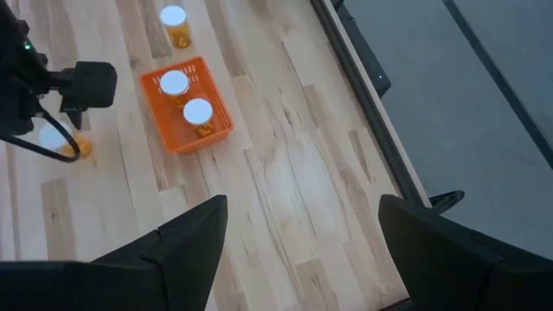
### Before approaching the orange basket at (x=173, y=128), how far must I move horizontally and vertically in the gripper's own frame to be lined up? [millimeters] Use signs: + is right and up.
(-197, -72)

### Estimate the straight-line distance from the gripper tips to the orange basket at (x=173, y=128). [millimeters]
445

